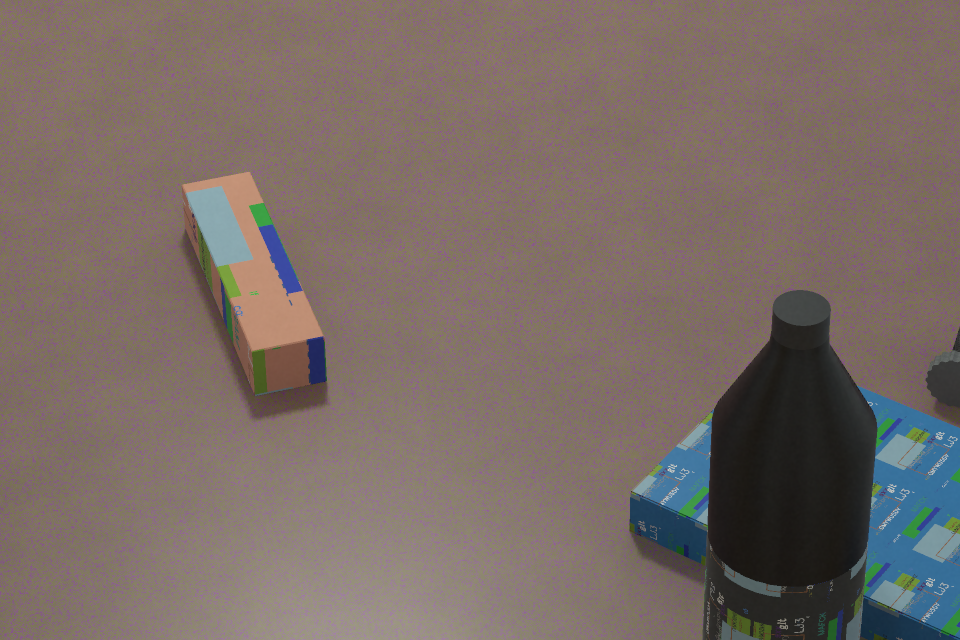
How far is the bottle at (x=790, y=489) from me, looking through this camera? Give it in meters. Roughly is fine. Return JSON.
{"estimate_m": 1.7}
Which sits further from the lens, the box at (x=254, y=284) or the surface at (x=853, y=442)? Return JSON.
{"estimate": "box at (x=254, y=284)"}
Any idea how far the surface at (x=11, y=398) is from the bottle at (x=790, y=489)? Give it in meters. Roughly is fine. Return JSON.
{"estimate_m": 0.6}
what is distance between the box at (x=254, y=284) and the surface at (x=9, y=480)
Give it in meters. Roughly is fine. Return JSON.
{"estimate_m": 0.2}
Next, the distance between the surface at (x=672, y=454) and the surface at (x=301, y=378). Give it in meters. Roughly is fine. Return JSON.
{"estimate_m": 0.3}
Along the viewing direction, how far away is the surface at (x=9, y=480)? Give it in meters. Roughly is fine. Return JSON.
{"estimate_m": 2.1}
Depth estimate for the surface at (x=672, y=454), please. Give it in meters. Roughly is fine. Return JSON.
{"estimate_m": 2.0}
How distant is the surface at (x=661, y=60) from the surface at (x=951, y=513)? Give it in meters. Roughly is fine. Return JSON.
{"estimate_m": 0.6}
